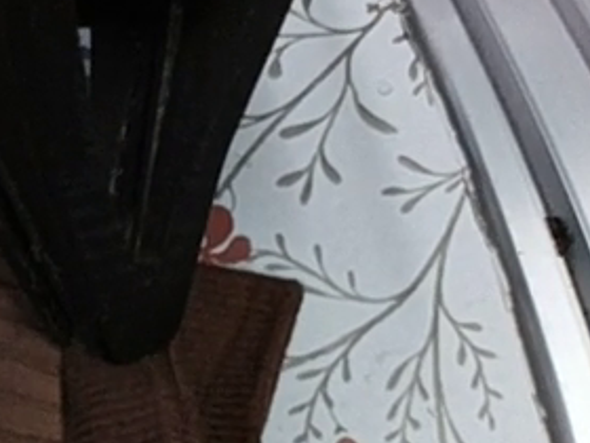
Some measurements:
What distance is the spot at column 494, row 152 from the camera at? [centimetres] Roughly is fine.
about 15 centimetres
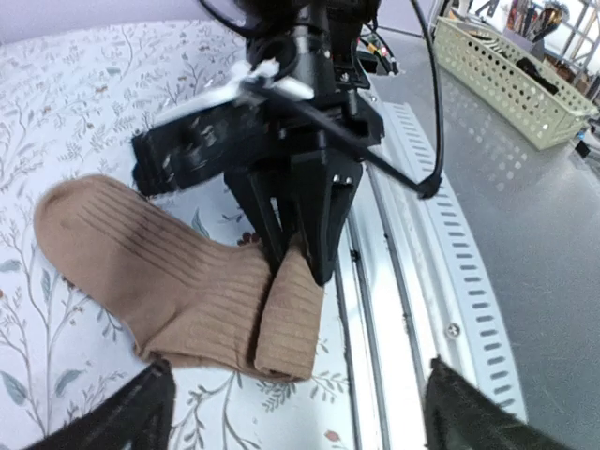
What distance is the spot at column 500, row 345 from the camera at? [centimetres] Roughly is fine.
about 19 centimetres
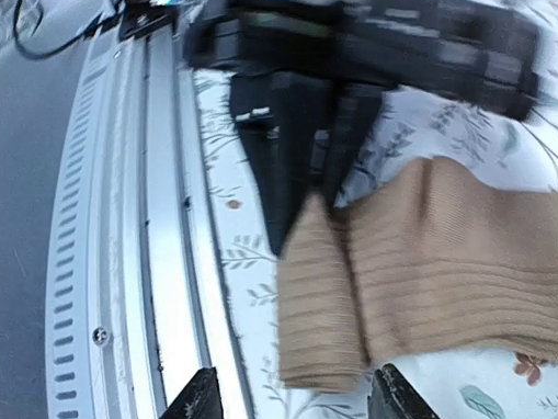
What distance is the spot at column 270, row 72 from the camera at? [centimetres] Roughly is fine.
about 13 centimetres
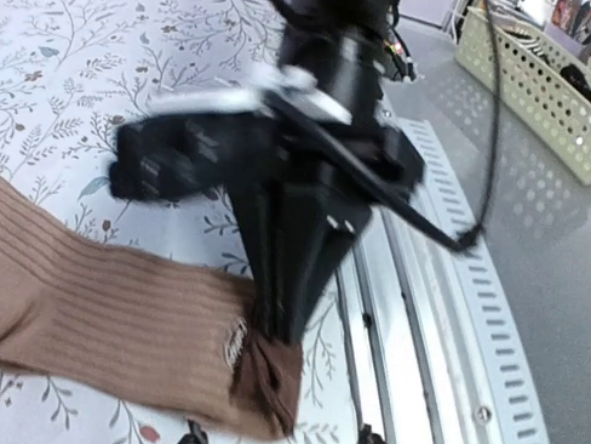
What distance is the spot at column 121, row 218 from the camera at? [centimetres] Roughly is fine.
about 24 centimetres
